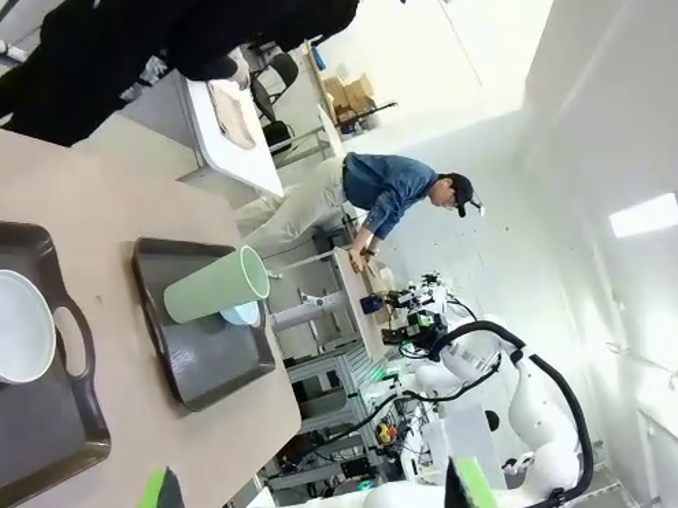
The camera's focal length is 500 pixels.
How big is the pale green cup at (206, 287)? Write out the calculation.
Actual span ≈ 17.2 cm
Endpoints: (165, 301), (265, 268)
Span in the image = √((265 - 165)² + (301 - 268)²) = 105 px
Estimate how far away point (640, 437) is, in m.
4.222
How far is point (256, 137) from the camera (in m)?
1.578
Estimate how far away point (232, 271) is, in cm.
72.4
